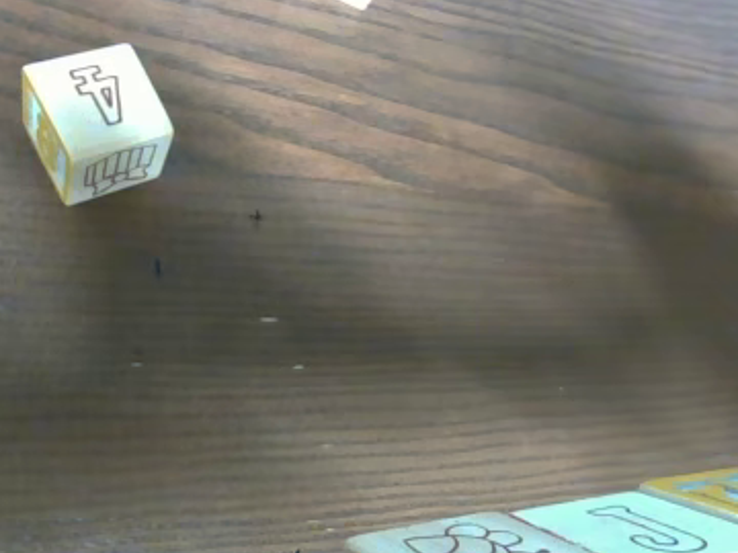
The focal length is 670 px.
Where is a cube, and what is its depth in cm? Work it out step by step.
Position in the image: (99, 128)
Endpoints: (74, 53), (119, 189)
Size in pixels = √((119 − 74)² + (189 − 53)²) = 143 px
Real size ≈ 3.8 cm
Distance from the camera = focal length × real size ÷ size in pixels = 670 × 3.8 ÷ 143 = 17.8 cm
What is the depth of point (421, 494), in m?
0.220
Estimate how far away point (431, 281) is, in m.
0.241
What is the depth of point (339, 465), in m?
0.211
